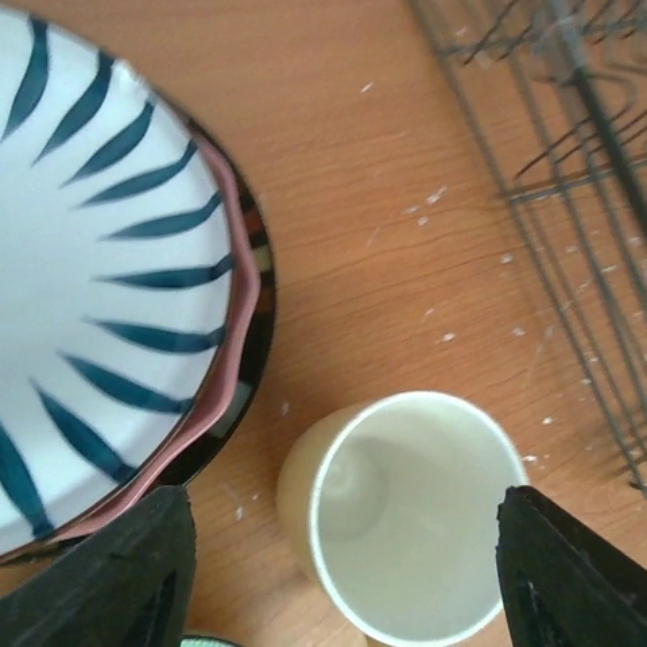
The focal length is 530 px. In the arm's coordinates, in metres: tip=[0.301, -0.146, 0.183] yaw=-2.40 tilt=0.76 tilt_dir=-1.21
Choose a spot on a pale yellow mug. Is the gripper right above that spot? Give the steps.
Pale yellow mug: at (392, 485)
Where the gripper would land: (228, 485)
Offset right in the image ≈ 0.081 m
Offset up in the image ≈ -0.001 m
Image right, in the arm's axes = (cos(yaw), sin(yaw)) = (cos(-2.40), sin(-2.40)) = (-0.737, -0.675)
Image up, in the arm's axes = (-sin(yaw), cos(yaw)) = (0.675, -0.737)
Move = offset right * image right + offset up * image up = 0.081 * (-0.737, -0.675) + (-0.001) * (0.675, -0.737) = (-0.060, -0.054) m
Goal = tip + move = (0.301, -0.146) + (-0.060, -0.054) = (0.241, -0.200) m
Length of the move = sqrt((-0.060)^2 + (-0.054)^2) = 0.081 m
Lined up (within 0.02 m)? 0.081 >= 0.02, so no
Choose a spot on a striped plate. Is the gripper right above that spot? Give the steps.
Striped plate: at (72, 259)
Where the gripper would land: (228, 485)
Offset right in the image ≈ -0.069 m
Offset up in the image ≈ 0.081 m
Image right, in the arm's axes = (cos(yaw), sin(yaw)) = (cos(-2.40), sin(-2.40)) = (-0.737, -0.675)
Image up, in the arm's axes = (-sin(yaw), cos(yaw)) = (0.675, -0.737)
Move = offset right * image right + offset up * image up = -0.069 * (-0.737, -0.675) + 0.081 * (0.675, -0.737) = (0.106, -0.013) m
Goal = tip + move = (0.301, -0.146) + (0.106, -0.013) = (0.407, -0.159) m
Length of the move = sqrt(0.106^2 + (-0.013)^2) = 0.107 m
Lined up (within 0.02 m)? 0.107 >= 0.02, so no
